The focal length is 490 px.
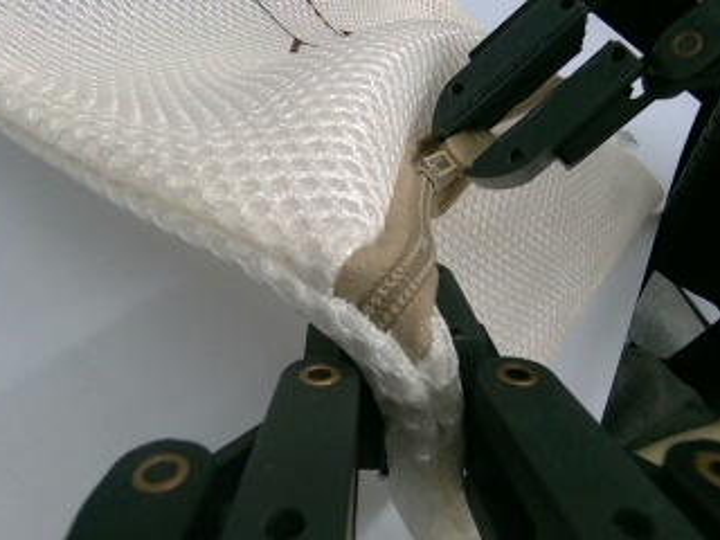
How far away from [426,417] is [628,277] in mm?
197

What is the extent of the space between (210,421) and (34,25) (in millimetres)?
111

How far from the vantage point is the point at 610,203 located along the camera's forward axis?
241mm

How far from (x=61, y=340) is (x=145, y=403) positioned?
23 mm

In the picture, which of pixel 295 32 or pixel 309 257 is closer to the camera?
pixel 309 257

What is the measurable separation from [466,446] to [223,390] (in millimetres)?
66

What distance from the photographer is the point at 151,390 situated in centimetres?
10.9

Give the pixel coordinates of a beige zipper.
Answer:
(401, 280)

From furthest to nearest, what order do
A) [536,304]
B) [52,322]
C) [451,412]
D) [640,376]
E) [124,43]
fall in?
[640,376], [536,304], [124,43], [52,322], [451,412]

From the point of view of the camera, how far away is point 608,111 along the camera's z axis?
11.4 centimetres

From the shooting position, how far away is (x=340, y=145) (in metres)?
0.089

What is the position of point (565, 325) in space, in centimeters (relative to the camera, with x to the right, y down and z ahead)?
(7.8, 2.1, 18.8)

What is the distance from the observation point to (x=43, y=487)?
91mm

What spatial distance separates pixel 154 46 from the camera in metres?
0.154

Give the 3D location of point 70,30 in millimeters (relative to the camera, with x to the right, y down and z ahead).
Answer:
(-80, -67, 131)

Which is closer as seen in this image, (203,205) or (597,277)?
(203,205)

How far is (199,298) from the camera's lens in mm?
127

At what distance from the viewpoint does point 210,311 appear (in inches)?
4.97
